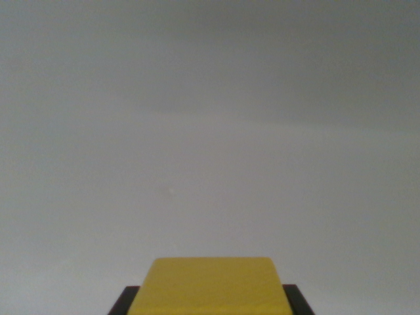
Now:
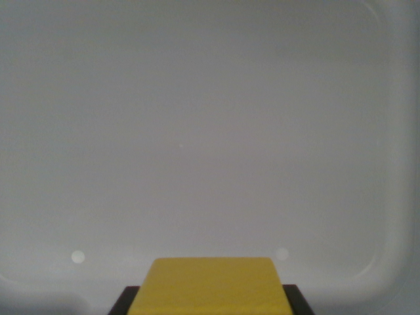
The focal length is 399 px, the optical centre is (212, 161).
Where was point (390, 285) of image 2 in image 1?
out of view
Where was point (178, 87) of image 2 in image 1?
[168, 110]
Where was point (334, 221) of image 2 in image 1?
[382, 296]
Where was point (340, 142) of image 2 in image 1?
[392, 187]
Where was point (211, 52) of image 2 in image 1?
[214, 62]
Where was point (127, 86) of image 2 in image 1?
[97, 107]
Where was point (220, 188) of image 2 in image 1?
[225, 248]
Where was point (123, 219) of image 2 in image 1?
[91, 290]
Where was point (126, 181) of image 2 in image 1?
[95, 238]
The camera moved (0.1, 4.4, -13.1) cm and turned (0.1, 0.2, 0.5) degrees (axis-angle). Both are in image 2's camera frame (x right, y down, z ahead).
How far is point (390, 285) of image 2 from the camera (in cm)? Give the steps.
In image 1: out of view, so can't triangulate
Depth ≈ 48.3 cm
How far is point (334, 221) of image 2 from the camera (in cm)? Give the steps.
In image 1: (382, 296)
Lens distortion: small
Without the rotation = (382, 296) rotated by (-0.1, -0.2, -0.5) degrees = (382, 295)
Shift in y = 295 - 221 = 74 px
Pixels from centre = 295 - 161 = 134 px
Depth = (focal length × move down - pixels from centre × move ahead) / shift = (399 × 4.4 - 134 × (-13.1)) / 74 = (1755.6 - (-1755.4)) / 74 = 3511 / 74 = 47.4 cm
